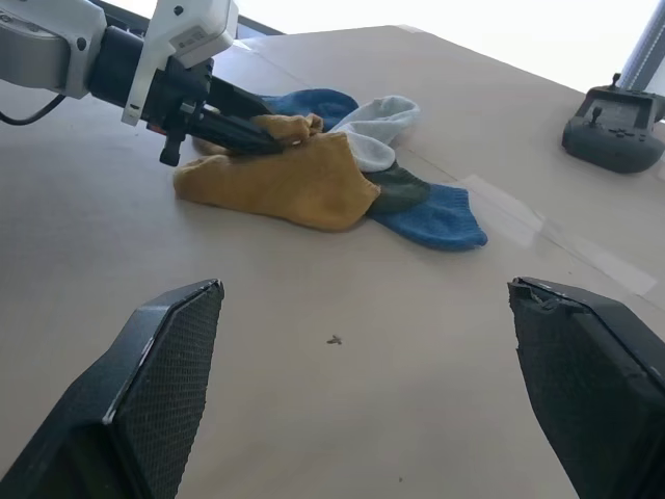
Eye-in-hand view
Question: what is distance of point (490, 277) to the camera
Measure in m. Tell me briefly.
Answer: The camera sees point (490, 277) at a depth of 0.294 metres.

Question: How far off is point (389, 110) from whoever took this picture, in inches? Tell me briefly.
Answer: In camera coordinates, point (389, 110) has a depth of 17.9 inches.

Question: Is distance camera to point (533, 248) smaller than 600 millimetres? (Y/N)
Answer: Y

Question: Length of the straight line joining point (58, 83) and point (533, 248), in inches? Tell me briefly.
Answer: Between point (58, 83) and point (533, 248), the distance is 14.3 inches.

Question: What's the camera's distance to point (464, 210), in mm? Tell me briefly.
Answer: Point (464, 210) lies at roughly 337 millimetres from the camera.

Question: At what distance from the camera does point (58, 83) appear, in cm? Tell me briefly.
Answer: Point (58, 83) appears at a camera distance of 26.5 centimetres.

